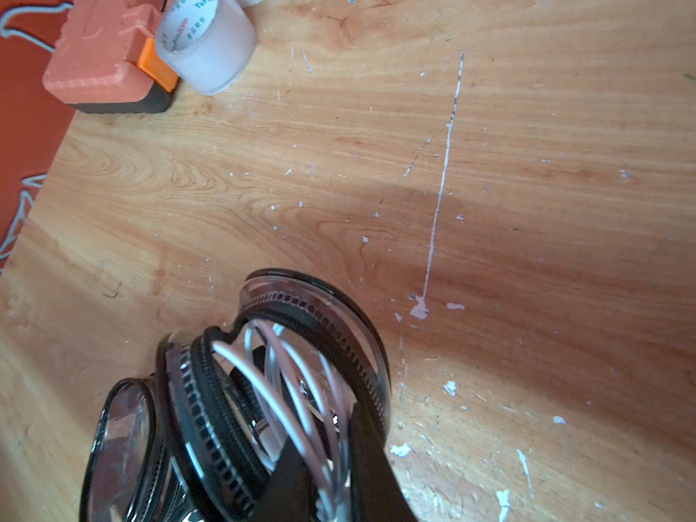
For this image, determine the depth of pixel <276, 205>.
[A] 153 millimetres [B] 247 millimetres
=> B
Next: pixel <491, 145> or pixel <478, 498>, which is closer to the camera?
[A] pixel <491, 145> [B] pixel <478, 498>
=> B
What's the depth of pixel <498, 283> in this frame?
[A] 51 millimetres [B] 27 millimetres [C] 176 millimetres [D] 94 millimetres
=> C
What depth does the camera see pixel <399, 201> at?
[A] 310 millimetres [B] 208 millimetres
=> B
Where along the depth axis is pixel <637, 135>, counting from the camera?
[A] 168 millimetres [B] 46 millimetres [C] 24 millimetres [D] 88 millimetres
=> A
